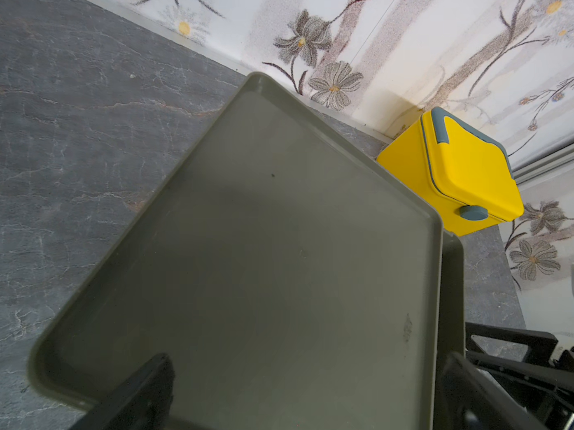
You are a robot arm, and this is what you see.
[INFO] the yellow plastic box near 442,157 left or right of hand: right
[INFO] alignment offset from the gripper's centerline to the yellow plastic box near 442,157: right 21.5 cm / down 3.5 cm
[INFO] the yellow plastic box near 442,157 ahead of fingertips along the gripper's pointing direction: 35.7 cm
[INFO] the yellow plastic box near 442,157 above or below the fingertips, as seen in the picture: above
